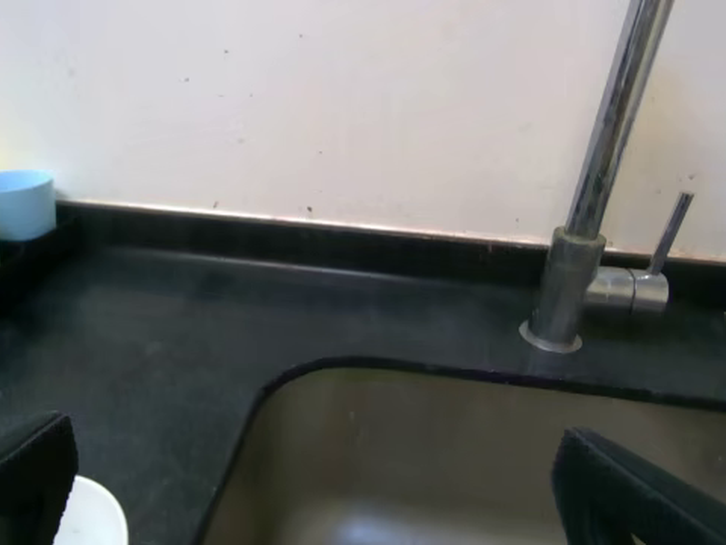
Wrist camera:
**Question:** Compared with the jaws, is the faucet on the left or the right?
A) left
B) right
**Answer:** B

